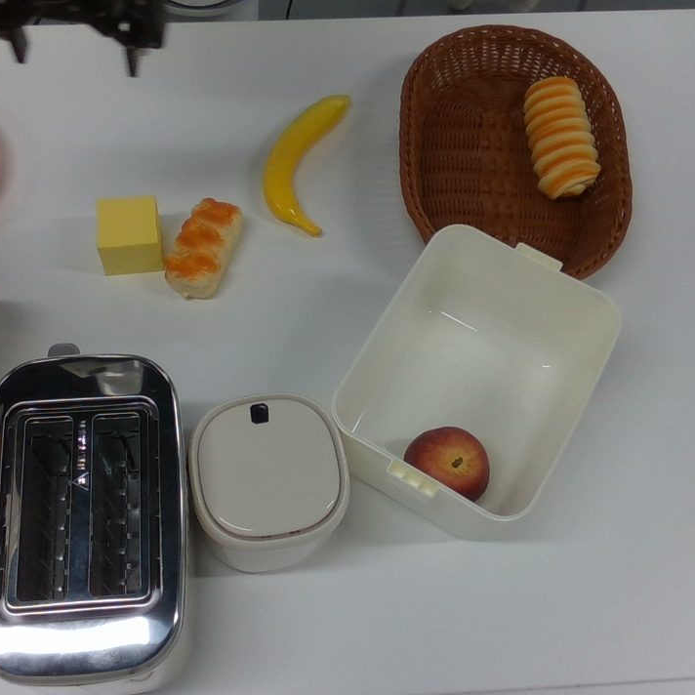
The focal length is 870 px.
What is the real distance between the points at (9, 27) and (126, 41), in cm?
9.0
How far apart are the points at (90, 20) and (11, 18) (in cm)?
6.1
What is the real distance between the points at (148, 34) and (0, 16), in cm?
11.7
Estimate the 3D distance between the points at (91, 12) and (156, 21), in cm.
4.8
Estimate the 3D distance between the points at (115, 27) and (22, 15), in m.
0.068
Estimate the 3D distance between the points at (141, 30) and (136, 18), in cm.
1.2
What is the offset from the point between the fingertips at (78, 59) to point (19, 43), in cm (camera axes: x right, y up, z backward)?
-4.3, 0.5, 2.2
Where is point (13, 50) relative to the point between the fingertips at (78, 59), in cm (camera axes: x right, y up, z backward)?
-4.8, 0.0, 2.1
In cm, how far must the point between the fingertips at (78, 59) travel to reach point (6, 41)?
5.8
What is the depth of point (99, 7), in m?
0.635
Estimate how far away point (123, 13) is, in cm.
66.0
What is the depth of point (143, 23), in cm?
64.5
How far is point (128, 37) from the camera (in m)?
0.663
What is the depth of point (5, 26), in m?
0.666
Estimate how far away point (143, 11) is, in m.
0.632
